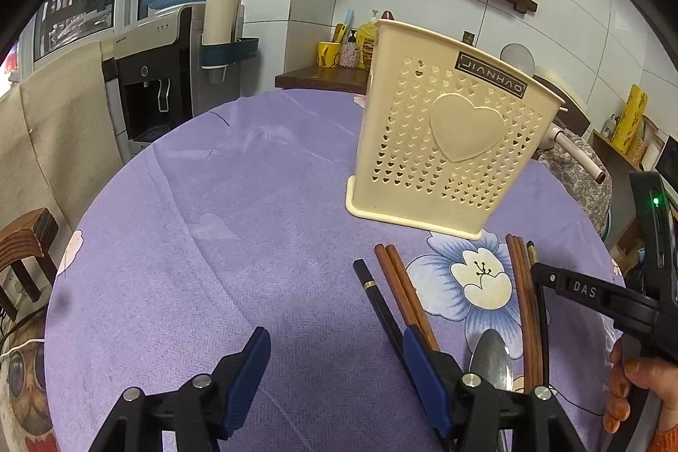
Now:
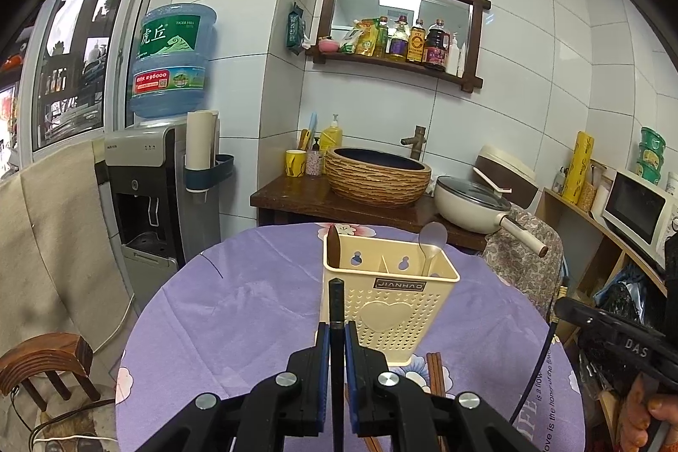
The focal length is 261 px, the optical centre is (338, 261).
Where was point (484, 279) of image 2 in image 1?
[547, 178]
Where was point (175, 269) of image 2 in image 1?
hidden
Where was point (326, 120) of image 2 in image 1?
[364, 16]
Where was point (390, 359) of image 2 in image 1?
[457, 223]
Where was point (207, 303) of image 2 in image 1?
[204, 148]
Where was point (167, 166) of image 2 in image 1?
[181, 46]
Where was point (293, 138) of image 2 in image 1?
[326, 32]
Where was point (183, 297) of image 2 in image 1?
[176, 146]
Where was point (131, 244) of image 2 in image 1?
[139, 138]
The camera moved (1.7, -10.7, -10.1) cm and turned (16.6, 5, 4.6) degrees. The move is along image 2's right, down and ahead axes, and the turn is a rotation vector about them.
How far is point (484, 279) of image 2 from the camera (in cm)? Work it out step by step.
Same point in image 1: (547, 178)
Lens distortion: too large to triangulate
Estimated depth ≈ 51.1 cm
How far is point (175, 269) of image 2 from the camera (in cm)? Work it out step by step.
Same point in image 1: hidden, so can't triangulate
Estimated depth ≈ 72.6 cm
